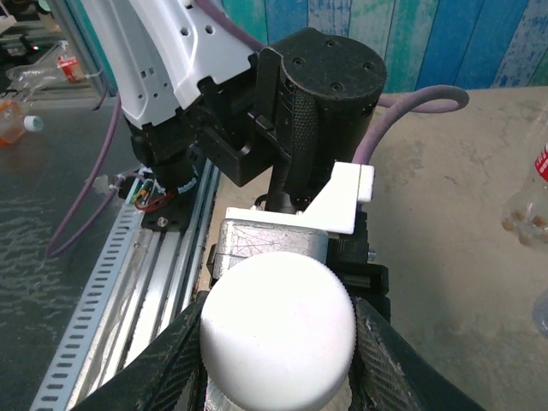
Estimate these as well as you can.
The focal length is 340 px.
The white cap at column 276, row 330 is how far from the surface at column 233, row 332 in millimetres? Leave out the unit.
11
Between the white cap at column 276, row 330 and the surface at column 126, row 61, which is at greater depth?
surface at column 126, row 61
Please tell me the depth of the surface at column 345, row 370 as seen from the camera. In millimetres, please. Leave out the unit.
78
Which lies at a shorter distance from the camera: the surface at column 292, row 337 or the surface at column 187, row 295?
surface at column 292, row 337
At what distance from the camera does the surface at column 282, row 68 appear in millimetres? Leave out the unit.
175
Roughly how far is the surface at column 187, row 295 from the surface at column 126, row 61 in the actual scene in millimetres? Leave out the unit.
287
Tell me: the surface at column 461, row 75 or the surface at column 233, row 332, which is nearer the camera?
surface at column 233, row 332
